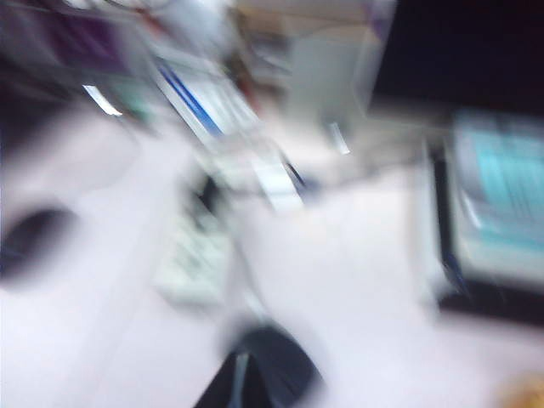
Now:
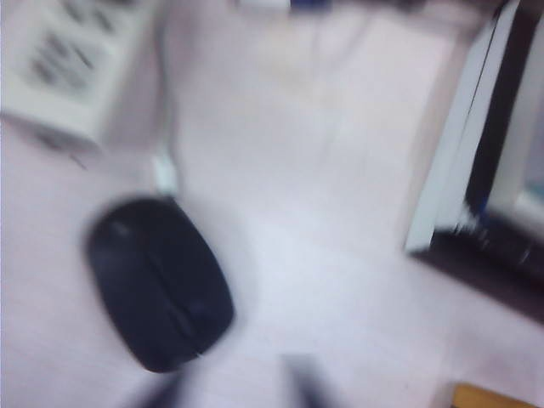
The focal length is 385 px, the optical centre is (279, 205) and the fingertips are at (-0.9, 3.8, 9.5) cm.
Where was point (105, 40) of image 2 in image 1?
[217, 252]
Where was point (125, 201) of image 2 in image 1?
[243, 335]
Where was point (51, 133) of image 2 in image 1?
[193, 303]
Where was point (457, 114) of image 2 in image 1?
[424, 225]
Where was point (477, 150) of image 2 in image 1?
[439, 234]
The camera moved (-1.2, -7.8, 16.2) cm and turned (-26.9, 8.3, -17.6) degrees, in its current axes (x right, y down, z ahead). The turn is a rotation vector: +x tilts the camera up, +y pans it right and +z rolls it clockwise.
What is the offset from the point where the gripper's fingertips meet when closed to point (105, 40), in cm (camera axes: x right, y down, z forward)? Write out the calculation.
Same point in image 1: (217, 252)
Lens distortion: small
With the camera's turn undone = (217, 252) rotated by (26.9, -8.3, 17.6) degrees = (169, 33)
Parallax in x = 169 - 105 = 64 px
Pixels from centre = 169 - 279 = -110 px
Depth = (focal length · move right - pixels from centre · move ahead) / parallax = (385 · (-1.2) - (-110) · 16.2) / 64 = (-462 - (-1782)) / 64 = 1320 / 64 = 20.6 cm
Right of the camera ≈ -9.2 cm
Down from the camera ≈ -8.7 cm
From the fingertips = (right, down, depth) - fingertips = (-9.2, -8.7, 20.6) - (-0.9, 3.8, 9.5) = (-8.3, -12.5, 11.1) cm
Is that point where the fingertips would close? no
